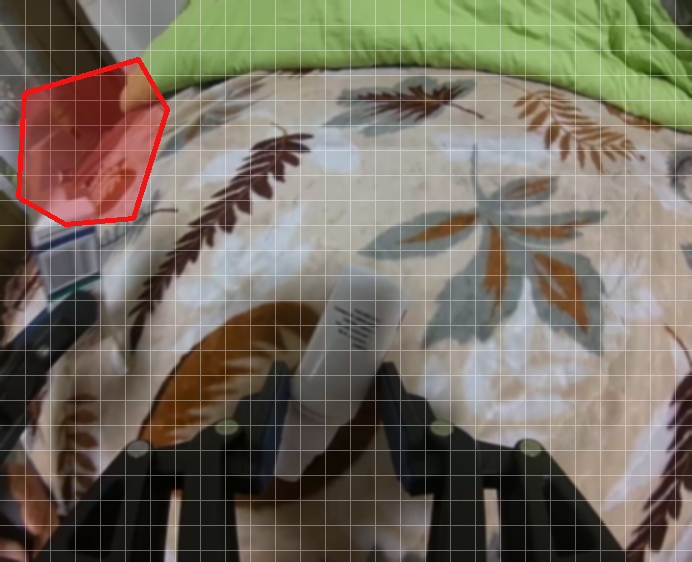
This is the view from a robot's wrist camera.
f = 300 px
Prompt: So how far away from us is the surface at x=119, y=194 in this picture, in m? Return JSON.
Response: {"result_m": 0.297}

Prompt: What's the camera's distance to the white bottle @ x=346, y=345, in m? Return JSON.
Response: {"result_m": 0.105}

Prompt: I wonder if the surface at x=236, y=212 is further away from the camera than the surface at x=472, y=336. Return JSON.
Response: {"result": true}

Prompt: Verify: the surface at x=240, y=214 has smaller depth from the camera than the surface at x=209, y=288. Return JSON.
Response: {"result": false}

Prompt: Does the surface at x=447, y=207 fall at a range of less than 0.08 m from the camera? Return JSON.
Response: {"result": false}

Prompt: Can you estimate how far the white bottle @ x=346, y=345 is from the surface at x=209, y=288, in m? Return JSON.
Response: {"result_m": 0.125}

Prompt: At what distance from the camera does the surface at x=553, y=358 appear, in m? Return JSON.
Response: {"result_m": 0.124}

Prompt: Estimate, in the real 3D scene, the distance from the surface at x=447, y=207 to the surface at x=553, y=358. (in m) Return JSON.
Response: {"result_m": 0.112}

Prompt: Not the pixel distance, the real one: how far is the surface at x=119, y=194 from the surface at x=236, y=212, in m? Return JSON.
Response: {"result_m": 0.225}

